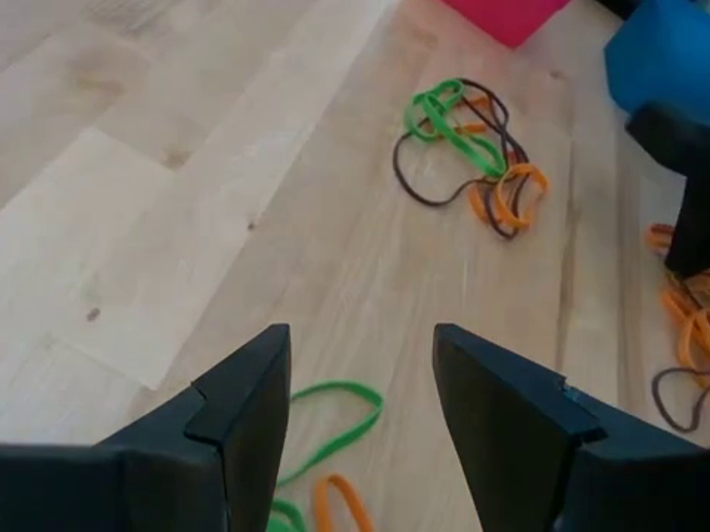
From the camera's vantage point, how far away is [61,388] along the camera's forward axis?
0.555 ft

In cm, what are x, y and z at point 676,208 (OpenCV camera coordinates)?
(27.9, -5.0, 43.7)

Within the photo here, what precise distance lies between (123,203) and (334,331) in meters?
0.115

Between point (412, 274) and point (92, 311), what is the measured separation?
16.1cm

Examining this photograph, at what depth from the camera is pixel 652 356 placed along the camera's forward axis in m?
0.329

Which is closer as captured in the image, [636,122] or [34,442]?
[34,442]

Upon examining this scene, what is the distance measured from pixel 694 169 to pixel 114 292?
12.74 inches

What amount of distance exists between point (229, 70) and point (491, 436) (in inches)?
10.43

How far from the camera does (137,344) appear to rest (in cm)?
18.8

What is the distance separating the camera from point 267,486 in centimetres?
8.1

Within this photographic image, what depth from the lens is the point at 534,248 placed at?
32.6 cm

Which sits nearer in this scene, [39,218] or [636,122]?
[39,218]

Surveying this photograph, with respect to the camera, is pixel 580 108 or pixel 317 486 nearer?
pixel 317 486

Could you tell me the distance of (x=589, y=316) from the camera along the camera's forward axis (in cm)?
31.9

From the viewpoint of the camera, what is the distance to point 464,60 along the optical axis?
40.1cm

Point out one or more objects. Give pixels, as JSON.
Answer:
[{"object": "green band", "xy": [338, 414]}]

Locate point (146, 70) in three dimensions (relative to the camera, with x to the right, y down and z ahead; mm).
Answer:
(-114, -107, 253)

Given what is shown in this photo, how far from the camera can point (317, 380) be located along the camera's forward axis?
21.6 centimetres
